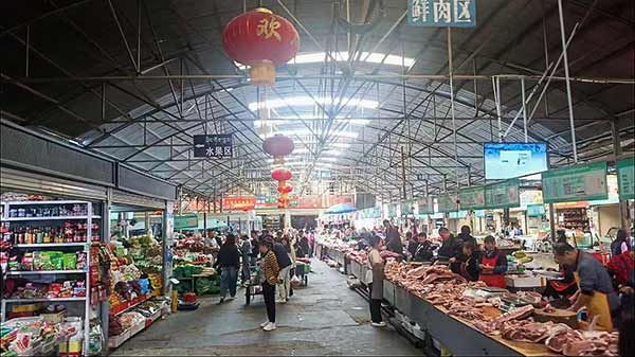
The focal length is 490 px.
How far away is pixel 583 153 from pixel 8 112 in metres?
15.6

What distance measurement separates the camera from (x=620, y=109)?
1227 centimetres

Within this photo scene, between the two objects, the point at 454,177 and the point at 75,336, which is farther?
the point at 454,177

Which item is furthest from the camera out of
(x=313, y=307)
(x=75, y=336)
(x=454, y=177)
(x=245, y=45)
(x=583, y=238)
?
(x=454, y=177)

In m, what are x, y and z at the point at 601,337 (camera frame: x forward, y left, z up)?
(3.74, -2.17, -1.21)

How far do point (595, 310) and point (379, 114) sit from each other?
15.4 metres

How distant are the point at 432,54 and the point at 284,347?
28.9 ft

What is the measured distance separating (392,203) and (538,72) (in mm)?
9644

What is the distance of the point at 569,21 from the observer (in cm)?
947

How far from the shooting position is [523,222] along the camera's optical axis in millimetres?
26312

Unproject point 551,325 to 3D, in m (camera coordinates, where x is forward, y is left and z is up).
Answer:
(4.21, -2.02, -1.27)

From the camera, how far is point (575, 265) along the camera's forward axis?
466cm

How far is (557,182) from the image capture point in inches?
237

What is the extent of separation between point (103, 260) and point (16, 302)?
45.8 inches

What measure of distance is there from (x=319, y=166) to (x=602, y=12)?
27.5m

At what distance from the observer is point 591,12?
8398 mm

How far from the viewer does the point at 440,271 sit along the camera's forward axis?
7.95 meters

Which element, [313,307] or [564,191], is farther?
[313,307]

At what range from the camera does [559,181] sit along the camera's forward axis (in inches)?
235

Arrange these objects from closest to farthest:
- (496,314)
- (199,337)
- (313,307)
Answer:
(496,314) < (199,337) < (313,307)

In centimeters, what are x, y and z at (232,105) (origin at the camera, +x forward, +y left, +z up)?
(1788, 311, 267)

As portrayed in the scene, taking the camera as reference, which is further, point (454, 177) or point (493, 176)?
point (454, 177)

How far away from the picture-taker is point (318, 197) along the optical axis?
4356cm
